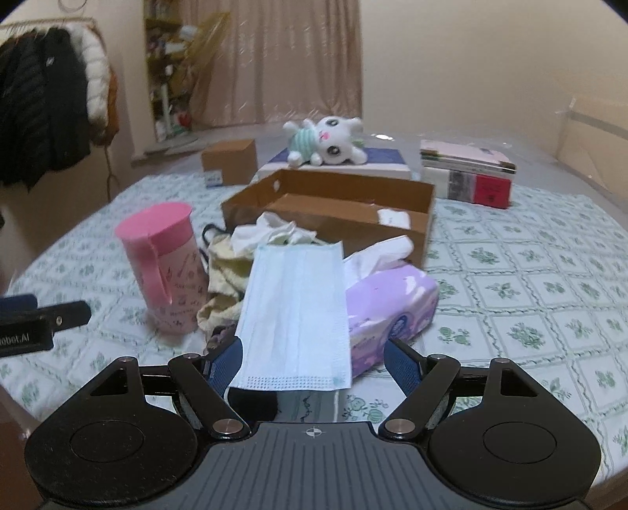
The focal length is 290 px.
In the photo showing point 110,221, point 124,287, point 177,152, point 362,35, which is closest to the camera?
point 124,287

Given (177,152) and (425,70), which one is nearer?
(425,70)

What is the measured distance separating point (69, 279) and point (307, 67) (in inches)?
82.43

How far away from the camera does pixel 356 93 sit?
179.1 cm

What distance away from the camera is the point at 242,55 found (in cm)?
177.4

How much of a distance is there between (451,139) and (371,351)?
144.1cm

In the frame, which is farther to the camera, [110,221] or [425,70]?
[425,70]

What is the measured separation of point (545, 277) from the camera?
0.36 meters

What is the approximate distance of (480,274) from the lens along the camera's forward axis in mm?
381

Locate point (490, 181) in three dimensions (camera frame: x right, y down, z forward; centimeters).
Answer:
(40.6, -20.8, 56.6)

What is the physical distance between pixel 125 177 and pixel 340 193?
5.497 ft

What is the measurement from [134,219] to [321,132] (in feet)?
1.57

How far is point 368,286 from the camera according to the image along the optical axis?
10.31 inches

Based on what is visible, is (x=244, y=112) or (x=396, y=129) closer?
(x=396, y=129)

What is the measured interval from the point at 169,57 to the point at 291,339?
1.99 m

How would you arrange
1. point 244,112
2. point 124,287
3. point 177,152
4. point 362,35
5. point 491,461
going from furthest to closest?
point 244,112, point 177,152, point 362,35, point 124,287, point 491,461

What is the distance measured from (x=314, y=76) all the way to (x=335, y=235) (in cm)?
198.5

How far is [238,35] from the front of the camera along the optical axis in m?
1.68

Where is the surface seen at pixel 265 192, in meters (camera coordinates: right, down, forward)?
(-0.098, -0.162, 0.587)

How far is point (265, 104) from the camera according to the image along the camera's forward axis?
1977mm

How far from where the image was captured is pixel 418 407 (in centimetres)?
6.4

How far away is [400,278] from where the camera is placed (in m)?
0.28

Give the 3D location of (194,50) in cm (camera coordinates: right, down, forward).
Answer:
(-75.4, -139.4, 135.3)
